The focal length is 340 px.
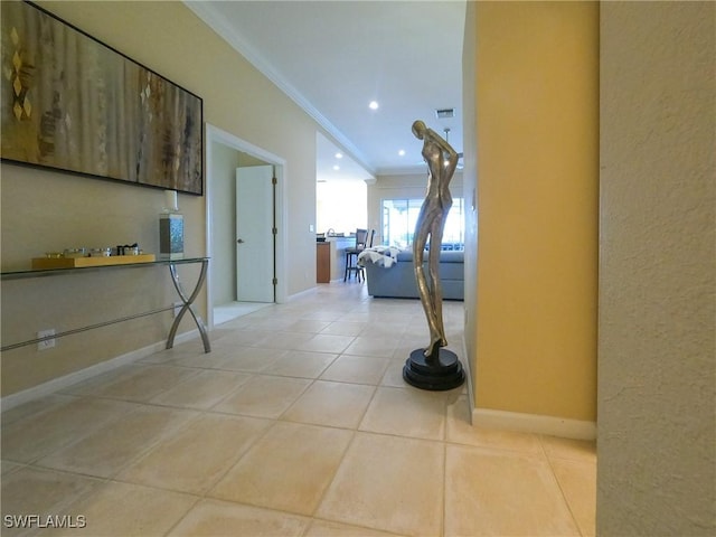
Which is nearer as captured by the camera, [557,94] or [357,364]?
[557,94]

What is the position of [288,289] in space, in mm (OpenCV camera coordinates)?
(-965, 286, 4664)

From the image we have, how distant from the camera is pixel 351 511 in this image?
1.03 meters

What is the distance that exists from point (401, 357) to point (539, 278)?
4.18ft

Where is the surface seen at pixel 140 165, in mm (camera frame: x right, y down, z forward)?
(-1485, -706, 2307)

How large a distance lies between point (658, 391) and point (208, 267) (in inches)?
120

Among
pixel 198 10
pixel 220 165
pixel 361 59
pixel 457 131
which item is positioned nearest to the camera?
pixel 198 10

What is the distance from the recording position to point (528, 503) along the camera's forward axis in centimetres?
105

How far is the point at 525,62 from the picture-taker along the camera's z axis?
1404 millimetres

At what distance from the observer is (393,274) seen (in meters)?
4.98

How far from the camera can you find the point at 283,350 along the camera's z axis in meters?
2.60

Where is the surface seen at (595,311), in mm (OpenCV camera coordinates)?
(968, 175, 1377)

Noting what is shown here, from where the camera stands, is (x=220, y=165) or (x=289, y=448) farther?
(x=220, y=165)

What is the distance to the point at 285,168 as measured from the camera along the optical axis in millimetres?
4453

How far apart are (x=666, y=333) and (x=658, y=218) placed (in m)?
0.14

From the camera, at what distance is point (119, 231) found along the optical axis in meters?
2.24

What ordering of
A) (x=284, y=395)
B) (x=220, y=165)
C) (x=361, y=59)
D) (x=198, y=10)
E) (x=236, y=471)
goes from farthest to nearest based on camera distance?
(x=220, y=165)
(x=361, y=59)
(x=198, y=10)
(x=284, y=395)
(x=236, y=471)

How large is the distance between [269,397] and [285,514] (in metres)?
0.81

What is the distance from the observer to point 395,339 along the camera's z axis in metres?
2.89

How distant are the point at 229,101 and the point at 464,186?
2.43 metres

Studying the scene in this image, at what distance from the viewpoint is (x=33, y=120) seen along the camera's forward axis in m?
1.69

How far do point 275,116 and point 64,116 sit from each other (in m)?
2.58

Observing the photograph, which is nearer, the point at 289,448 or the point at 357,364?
the point at 289,448
